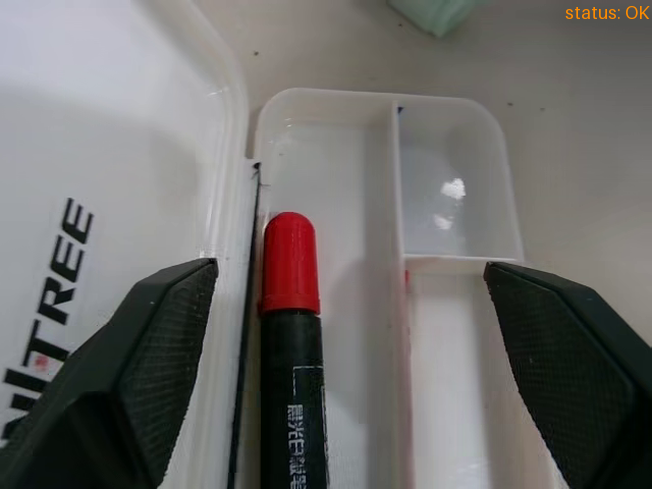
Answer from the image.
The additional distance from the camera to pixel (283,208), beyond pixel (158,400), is 76 millimetres.
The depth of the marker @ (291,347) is 116 millimetres.
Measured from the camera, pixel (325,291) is 134 millimetres away.
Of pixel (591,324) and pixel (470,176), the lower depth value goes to pixel (591,324).
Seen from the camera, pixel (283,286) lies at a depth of 122 millimetres.
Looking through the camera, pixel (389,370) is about 126 millimetres away.
